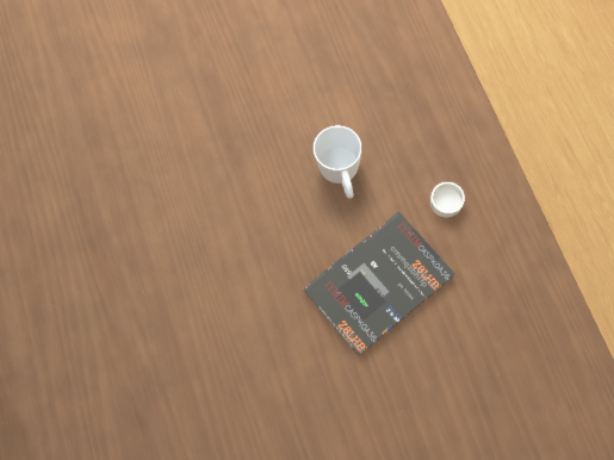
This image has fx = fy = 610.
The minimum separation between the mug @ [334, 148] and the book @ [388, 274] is 0.061 metres.
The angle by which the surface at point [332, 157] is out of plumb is 89°.
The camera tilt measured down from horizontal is 71°.
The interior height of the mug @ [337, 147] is 0.060 metres.
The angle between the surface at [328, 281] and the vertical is 90°.
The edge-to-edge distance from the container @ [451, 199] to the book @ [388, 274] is 0.045 metres.
